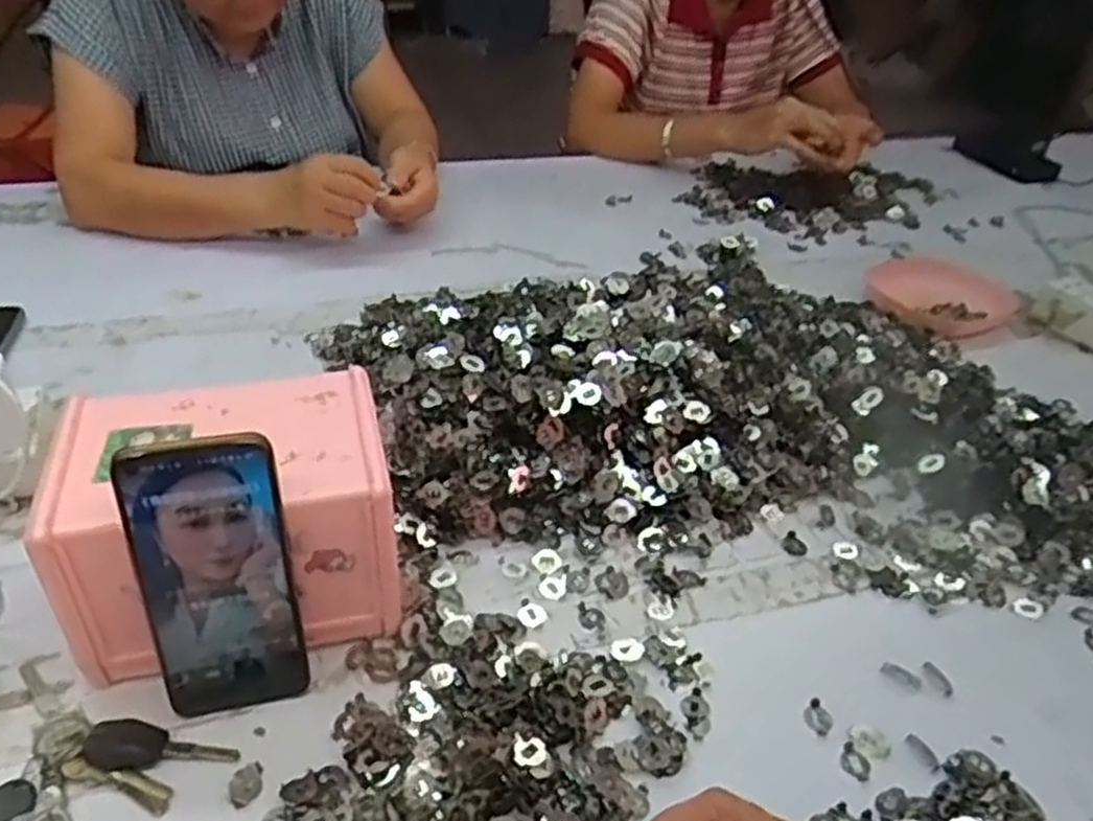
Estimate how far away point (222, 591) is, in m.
0.442
